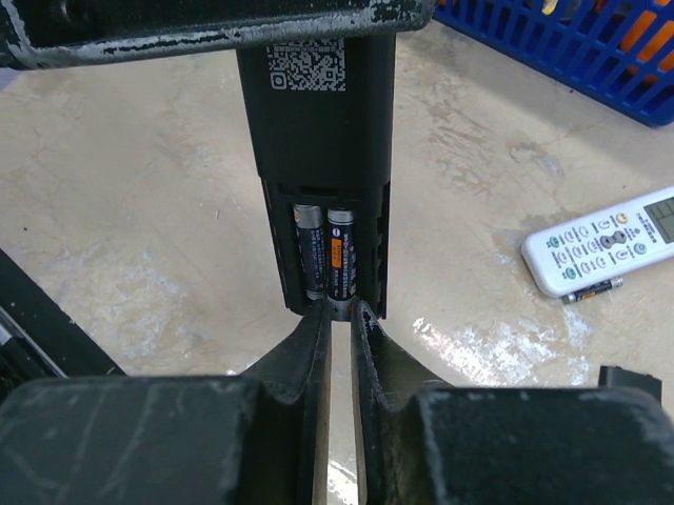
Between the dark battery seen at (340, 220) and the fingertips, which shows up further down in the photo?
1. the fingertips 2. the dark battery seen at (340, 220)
1.

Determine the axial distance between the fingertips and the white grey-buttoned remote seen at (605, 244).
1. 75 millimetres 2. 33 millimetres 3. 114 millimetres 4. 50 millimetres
3.

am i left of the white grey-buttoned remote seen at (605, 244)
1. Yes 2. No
1.

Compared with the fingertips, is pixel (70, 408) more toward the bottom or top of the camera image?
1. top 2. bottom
2.

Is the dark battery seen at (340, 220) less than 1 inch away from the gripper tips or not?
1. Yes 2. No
2.

